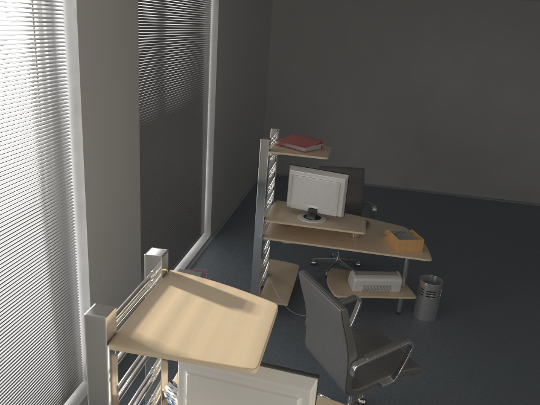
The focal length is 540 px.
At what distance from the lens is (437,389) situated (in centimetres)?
390

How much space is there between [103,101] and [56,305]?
1238 millimetres

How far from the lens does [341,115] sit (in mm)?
8608

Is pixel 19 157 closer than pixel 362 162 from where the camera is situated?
Yes

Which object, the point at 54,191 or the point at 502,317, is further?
the point at 502,317

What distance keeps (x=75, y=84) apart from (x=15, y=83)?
18.6 inches

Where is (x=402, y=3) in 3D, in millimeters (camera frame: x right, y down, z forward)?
(1961, -2945, 7960)

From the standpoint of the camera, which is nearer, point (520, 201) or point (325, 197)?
point (325, 197)

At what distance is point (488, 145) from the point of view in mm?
8348

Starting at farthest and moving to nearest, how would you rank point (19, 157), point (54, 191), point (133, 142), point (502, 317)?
point (502, 317)
point (133, 142)
point (54, 191)
point (19, 157)

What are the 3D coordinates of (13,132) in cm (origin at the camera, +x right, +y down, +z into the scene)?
(-121, -33, 255)

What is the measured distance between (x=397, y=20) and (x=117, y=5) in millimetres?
5748

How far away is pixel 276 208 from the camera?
474cm

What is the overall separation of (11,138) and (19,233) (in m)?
0.48

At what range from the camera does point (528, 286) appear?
5.65 metres

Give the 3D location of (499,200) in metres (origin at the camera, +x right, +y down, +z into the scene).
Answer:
(3.68, -0.03, 8.55)

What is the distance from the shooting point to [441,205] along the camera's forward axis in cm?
812

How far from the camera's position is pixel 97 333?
64.7 inches

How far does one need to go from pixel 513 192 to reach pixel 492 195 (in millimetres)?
318

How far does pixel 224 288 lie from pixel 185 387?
1.26 feet

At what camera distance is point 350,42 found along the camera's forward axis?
8.25 metres

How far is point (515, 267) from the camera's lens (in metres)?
6.09

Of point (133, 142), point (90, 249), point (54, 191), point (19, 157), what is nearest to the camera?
point (19, 157)
